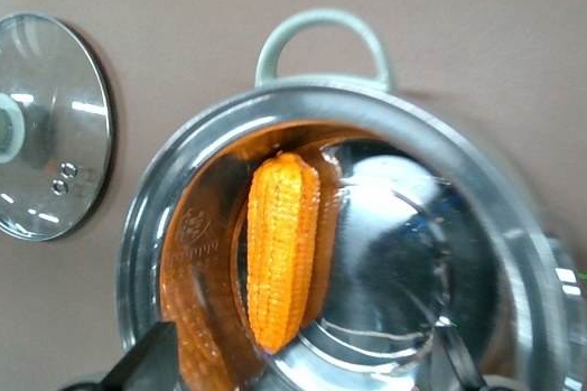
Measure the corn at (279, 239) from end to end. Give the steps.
Real span ≈ 13.0 cm
Opposite edges: (264, 349), (292, 152)
Span in pixels = √((292 - 264)² + (349 - 152)²) = 199 px
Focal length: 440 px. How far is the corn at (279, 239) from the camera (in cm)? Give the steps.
Distance from the camera = focal length · real span / span in pixels = 440 · 13.0 / 199 = 28.7 cm
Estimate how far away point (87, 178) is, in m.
0.415
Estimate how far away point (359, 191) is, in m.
0.303
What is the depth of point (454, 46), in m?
0.307
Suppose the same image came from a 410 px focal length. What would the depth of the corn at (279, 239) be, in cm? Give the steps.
Distance from the camera = focal length · real span / span in pixels = 410 · 13.0 / 199 = 26.8 cm
